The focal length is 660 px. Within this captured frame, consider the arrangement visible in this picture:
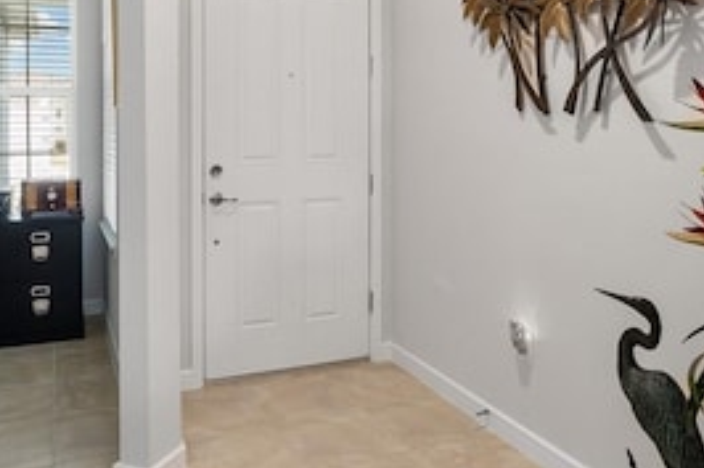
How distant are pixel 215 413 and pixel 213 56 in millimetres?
1528

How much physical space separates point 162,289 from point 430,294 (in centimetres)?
135

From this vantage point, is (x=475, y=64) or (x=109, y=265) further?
(x=109, y=265)

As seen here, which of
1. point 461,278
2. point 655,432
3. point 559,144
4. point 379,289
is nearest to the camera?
point 655,432

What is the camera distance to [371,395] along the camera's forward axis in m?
3.13

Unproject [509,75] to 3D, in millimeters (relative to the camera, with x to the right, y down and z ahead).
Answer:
(598, -618, 2483)

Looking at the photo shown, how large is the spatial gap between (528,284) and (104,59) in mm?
2739

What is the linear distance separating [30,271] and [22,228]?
0.24 m

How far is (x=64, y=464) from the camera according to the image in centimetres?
253

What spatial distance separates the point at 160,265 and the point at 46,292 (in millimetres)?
1809

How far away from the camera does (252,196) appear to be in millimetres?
3141

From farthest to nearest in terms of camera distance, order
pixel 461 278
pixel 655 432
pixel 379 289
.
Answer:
pixel 379 289 > pixel 461 278 > pixel 655 432

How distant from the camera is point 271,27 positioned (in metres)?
3.00

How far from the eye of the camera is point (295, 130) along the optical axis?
3156mm

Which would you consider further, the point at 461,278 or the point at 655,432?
the point at 461,278

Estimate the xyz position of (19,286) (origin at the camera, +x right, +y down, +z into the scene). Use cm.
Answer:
(-181, 26, 367)

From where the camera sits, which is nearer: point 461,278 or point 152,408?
point 152,408

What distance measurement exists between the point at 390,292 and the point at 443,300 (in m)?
0.47

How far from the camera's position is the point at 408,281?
335 centimetres

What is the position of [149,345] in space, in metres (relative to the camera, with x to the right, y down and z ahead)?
(-0.67, 0.34, 2.27)

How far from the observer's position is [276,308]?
3.29m

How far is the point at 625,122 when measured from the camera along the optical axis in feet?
6.60

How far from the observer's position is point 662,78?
187cm
